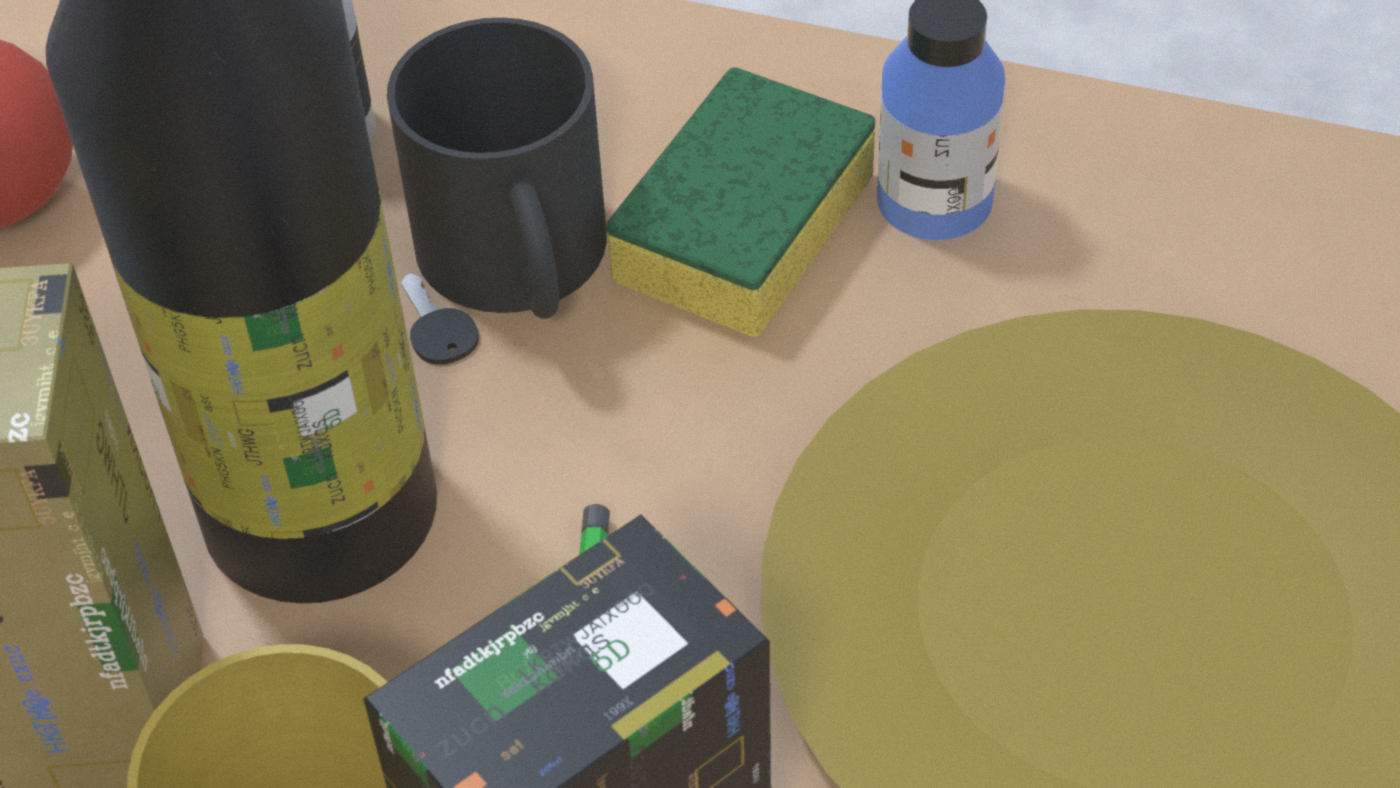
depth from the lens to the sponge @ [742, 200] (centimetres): 89.9
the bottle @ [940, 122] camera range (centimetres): 87.8
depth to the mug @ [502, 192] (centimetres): 85.8
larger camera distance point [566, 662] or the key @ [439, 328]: key @ [439, 328]
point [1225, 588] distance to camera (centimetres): 81.0
